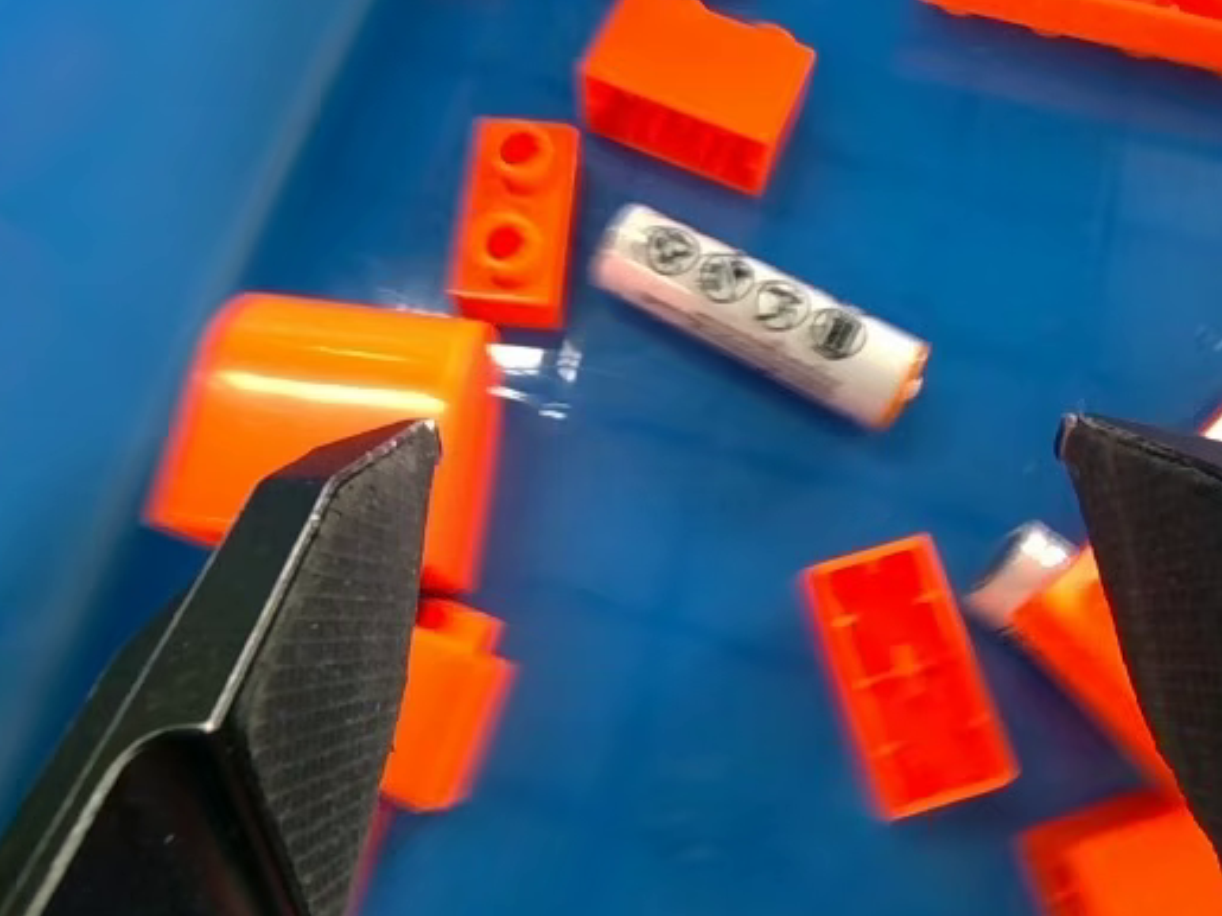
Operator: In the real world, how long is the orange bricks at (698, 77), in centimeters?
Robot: 3.7
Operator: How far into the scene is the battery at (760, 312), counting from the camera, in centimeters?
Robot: 14.5
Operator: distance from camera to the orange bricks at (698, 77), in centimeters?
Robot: 15.6
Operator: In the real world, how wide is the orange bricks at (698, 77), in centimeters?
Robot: 2.6
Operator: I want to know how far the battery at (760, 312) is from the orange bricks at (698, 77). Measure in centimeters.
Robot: 4.3
